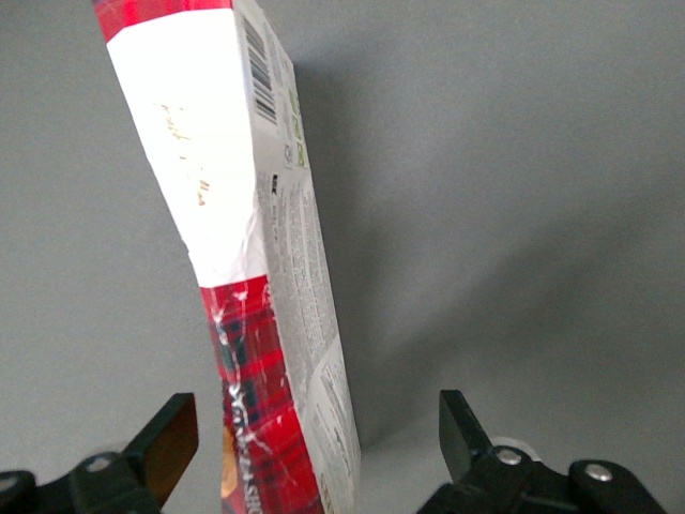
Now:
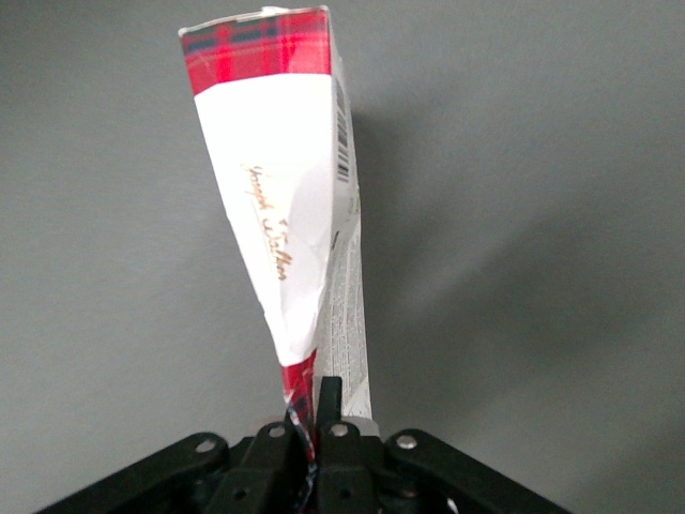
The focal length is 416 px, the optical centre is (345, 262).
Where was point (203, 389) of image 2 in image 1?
[151, 385]
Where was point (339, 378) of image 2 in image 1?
moved
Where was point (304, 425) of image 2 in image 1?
on the gripper
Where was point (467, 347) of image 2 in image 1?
[430, 308]
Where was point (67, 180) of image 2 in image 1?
out of view
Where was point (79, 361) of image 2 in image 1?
[19, 368]
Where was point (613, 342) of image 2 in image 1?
[598, 284]
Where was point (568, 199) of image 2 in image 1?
[522, 124]
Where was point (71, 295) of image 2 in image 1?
[2, 297]
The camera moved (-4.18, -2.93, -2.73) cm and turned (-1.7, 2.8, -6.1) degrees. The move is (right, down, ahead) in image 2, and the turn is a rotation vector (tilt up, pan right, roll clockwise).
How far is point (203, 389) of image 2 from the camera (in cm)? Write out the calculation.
Same point in image 1: (151, 385)
Lens distortion: small
With the camera's turn undone = (151, 385) rotated by (1.7, -2.8, 6.1) degrees = (116, 352)
Shift in x = 116 - 203 = -87 px
Pixels from centre = 116 - 345 = -229 px
Depth = (focal length × move right - pixels from centre × move ahead) / shift = (416 × (-4.18) - (-229) × (-2.73)) / (-87) = (-1738.88 - 625.17) / (-87) = -2364.05 / (-87) = 27.2 cm
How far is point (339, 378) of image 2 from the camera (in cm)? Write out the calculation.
Same point in image 1: it moved, so can't triangulate
Estimated depth ≈ 15.7 cm
